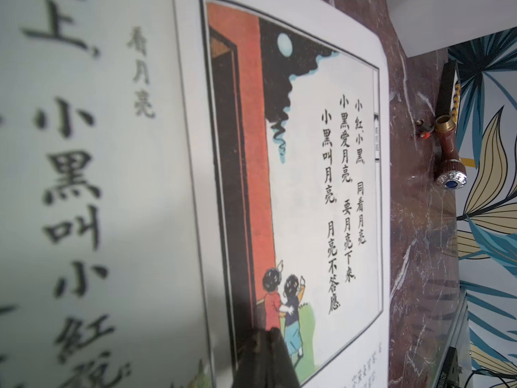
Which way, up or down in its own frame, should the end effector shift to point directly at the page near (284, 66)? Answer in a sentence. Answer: To aim directly at the page near (284, 66), the end effector must shift, in its own frame, up.
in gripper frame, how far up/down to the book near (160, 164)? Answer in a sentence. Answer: The up/down offset of the book near (160, 164) from the tool axis, in the end effector's frame, is 6.6 centimetres up.
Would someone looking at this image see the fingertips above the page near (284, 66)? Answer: No.
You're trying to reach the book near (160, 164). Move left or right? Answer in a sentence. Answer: Compared with the jaws, the book near (160, 164) is off to the left.
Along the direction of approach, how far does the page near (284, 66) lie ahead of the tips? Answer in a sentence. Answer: The forward offset of the page near (284, 66) from the gripper's fingertips along the approach axis is 6.2 centimetres.
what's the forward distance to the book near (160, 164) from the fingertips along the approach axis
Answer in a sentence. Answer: The gripper's remaining advance to be level with the book near (160, 164) is 0.6 centimetres.
